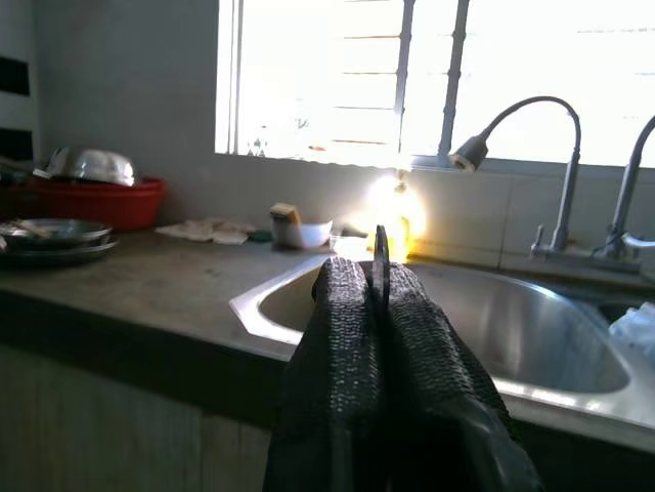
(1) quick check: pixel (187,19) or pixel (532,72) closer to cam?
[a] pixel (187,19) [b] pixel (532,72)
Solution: [b] pixel (532,72)
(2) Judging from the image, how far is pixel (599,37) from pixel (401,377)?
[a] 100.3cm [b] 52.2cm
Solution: [a] 100.3cm
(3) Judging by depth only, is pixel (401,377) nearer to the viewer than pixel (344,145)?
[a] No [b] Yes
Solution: [b] Yes
